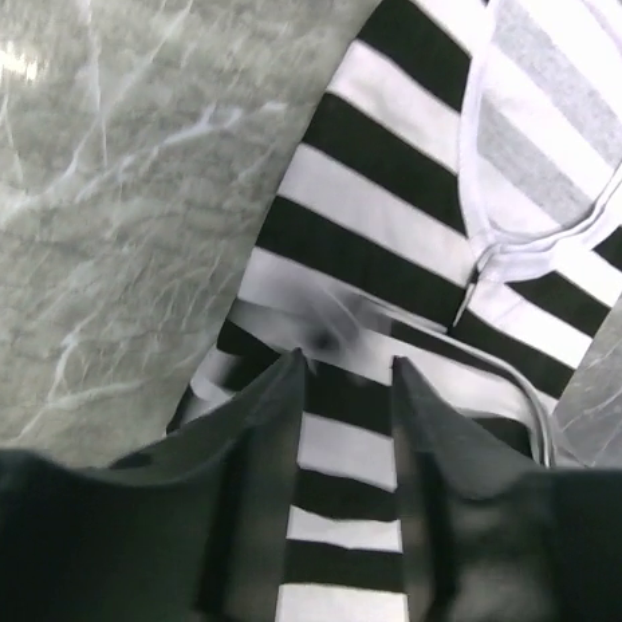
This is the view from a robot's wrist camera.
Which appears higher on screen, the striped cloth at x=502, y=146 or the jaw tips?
the striped cloth at x=502, y=146
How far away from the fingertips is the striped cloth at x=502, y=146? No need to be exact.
0.13 m
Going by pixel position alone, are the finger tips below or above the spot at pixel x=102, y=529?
above
